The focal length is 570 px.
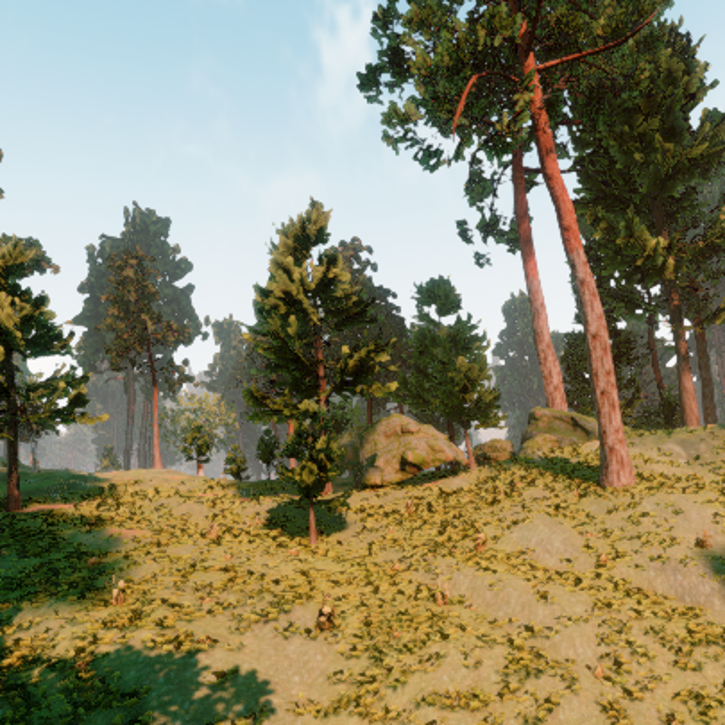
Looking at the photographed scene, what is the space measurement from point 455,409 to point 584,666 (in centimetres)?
2763

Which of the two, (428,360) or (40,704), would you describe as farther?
(428,360)

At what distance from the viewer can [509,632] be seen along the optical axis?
16.3 m

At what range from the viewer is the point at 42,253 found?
206ft

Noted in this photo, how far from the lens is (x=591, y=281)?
28183mm

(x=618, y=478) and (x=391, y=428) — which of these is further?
(x=391, y=428)

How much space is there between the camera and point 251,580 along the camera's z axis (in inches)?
762

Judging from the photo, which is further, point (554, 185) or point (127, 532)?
point (554, 185)

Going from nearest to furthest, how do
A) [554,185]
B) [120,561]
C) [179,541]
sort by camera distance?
1. [120,561]
2. [179,541]
3. [554,185]

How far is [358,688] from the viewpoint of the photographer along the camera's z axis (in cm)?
1458

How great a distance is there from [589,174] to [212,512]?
142 feet

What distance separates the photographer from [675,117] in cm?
4530

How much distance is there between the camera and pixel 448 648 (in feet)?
50.1

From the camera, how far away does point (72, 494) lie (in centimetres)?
3543

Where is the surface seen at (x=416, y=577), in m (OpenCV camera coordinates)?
(2.00, 7.80, 19.84)

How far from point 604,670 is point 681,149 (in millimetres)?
42955

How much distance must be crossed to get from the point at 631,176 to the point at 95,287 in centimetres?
7073

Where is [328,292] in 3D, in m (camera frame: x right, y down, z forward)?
(-1.67, -3.75, 33.65)

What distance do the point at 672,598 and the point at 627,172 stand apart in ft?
153

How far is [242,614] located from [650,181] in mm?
46695

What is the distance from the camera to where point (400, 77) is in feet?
127

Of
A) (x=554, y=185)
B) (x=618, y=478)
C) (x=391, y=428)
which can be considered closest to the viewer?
(x=618, y=478)

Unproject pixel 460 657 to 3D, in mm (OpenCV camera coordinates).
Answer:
(2767, 8262, 14947)
